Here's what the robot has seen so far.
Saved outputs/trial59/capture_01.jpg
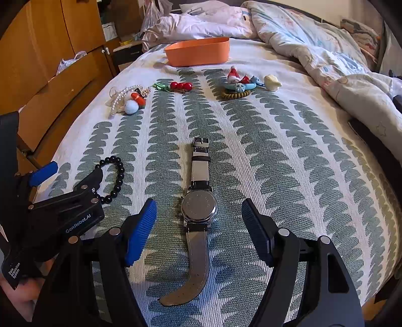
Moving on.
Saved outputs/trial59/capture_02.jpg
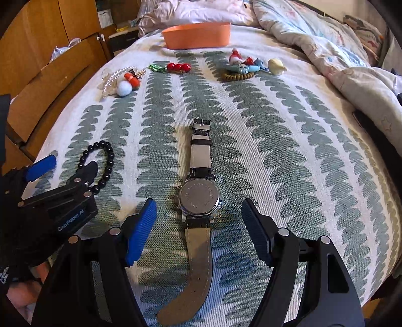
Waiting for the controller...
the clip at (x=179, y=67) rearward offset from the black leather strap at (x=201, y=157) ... 11.6 cm
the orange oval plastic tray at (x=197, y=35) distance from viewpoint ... 31.3 cm
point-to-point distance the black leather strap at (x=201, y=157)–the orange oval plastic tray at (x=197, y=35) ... 36.7 cm
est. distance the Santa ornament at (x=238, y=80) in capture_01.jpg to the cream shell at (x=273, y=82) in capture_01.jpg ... 7.1 cm
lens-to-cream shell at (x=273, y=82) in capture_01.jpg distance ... 24.6 cm
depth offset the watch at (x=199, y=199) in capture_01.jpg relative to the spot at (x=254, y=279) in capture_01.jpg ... 5.2 cm
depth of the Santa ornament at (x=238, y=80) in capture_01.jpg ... 24.9 cm
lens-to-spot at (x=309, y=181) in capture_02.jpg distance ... 12.3 cm
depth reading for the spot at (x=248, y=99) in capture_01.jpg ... 24.2 cm
